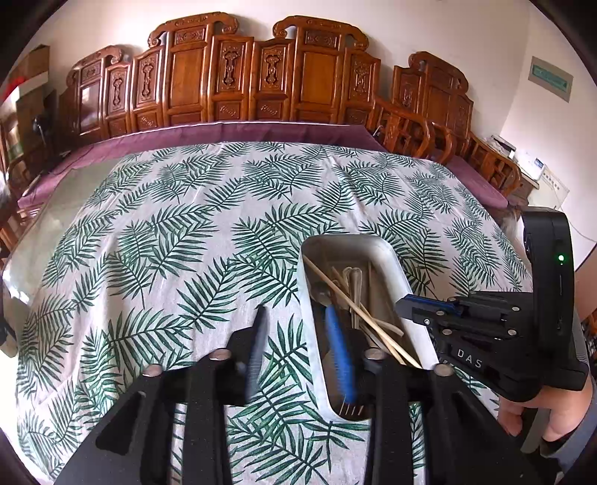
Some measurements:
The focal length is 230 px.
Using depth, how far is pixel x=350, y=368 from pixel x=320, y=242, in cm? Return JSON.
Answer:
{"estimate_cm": 20.8}
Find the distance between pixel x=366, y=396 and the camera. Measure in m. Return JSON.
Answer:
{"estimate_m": 0.070}
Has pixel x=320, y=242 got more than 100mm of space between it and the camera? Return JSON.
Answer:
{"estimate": true}
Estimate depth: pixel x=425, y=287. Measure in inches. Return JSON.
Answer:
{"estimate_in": 12.3}
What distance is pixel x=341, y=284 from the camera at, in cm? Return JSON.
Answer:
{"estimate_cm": 28.3}
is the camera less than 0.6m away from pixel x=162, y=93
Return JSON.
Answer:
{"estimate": false}
